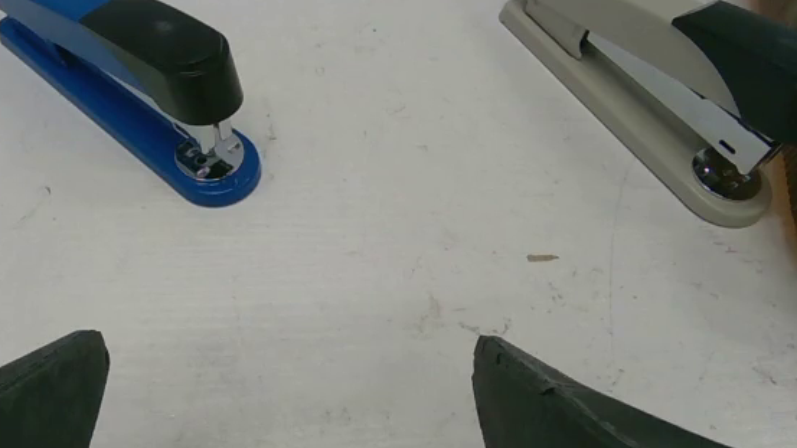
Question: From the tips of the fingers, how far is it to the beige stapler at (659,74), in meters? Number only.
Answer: 0.213

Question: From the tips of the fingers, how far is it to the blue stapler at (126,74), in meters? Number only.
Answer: 0.133

